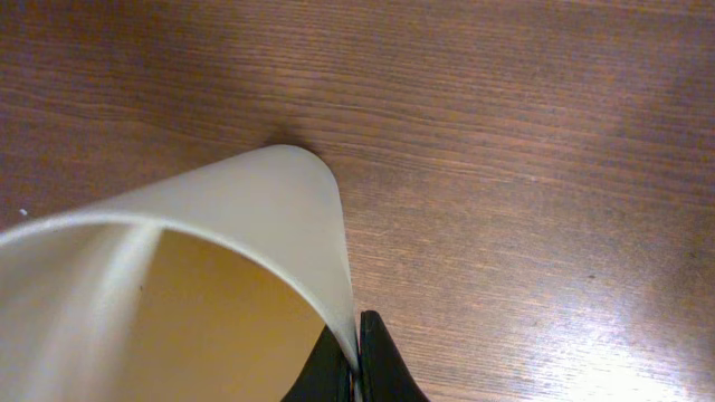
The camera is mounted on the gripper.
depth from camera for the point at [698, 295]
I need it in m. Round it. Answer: 0.22 metres.
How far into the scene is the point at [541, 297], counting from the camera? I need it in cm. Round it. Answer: 23 centimetres.
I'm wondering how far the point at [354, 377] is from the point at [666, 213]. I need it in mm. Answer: 232 millimetres.
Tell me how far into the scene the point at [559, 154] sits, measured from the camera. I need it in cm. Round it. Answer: 21 centimetres.
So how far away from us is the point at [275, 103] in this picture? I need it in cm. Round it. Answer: 23 centimetres.
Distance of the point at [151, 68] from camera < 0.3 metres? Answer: Yes.
